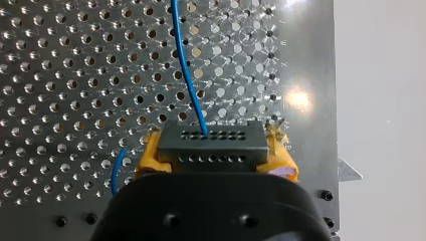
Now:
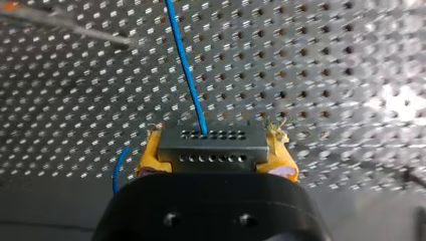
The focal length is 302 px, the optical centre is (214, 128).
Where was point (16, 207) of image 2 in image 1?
out of view
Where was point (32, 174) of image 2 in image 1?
out of view
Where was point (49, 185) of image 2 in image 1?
out of view
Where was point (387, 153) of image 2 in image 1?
hidden
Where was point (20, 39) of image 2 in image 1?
out of view
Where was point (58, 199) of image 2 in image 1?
out of view
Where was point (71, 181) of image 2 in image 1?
out of view
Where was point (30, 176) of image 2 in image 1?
out of view
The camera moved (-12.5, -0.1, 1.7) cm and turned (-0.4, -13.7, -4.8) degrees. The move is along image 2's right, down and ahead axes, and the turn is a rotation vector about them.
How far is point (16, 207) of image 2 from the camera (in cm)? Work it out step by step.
Same point in image 1: out of view, so can't triangulate
Depth: about 39.9 cm
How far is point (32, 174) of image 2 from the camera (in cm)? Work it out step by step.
Same point in image 1: out of view, so can't triangulate
Depth: about 38.6 cm
